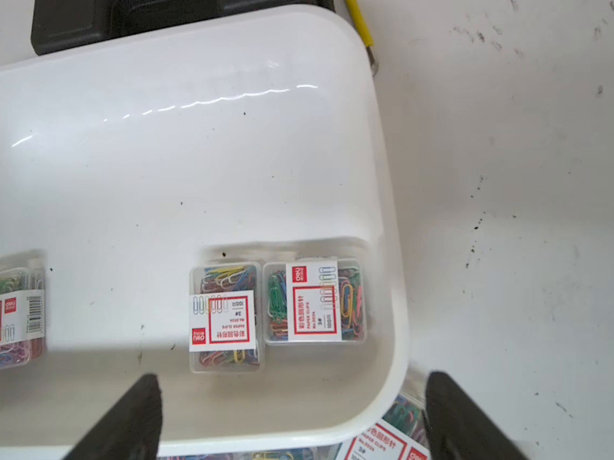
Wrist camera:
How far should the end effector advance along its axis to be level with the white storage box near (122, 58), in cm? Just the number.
22.0
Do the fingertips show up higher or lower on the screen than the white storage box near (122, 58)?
lower
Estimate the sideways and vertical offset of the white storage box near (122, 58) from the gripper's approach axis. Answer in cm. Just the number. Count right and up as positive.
[-12.5, 5.0]
